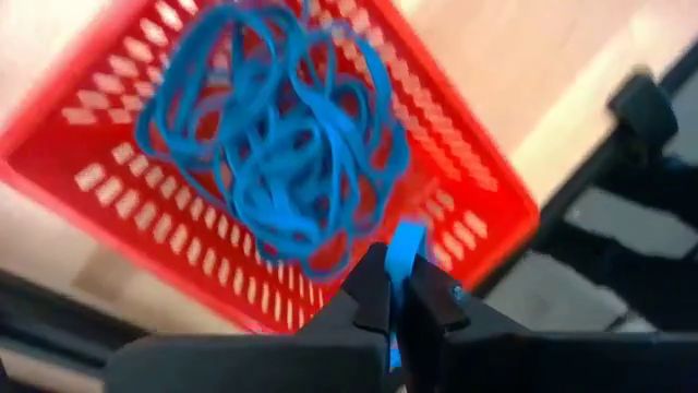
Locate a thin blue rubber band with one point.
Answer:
(406,245)

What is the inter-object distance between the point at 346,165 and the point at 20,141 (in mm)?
100

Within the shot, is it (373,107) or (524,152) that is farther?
(524,152)

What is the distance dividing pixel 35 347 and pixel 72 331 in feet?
0.04

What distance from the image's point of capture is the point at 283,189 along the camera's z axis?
14.0 cm

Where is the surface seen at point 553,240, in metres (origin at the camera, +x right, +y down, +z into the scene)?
(0.131, 0.026, 0.228)

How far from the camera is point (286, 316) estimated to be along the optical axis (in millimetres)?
152

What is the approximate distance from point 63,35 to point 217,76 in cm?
5.7

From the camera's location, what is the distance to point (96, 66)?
95mm

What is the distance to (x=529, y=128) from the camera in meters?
0.20

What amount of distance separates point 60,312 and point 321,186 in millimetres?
133

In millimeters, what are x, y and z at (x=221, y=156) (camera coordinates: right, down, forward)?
(-54, -18, 146)

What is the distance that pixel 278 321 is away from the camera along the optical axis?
0.481 ft

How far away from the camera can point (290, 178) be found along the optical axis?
5.59 inches

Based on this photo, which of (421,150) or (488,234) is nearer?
(488,234)

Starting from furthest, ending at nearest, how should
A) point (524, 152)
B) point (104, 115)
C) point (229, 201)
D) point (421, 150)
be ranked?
point (524, 152), point (421, 150), point (229, 201), point (104, 115)

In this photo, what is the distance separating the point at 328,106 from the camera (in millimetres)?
131

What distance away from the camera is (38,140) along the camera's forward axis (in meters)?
0.10
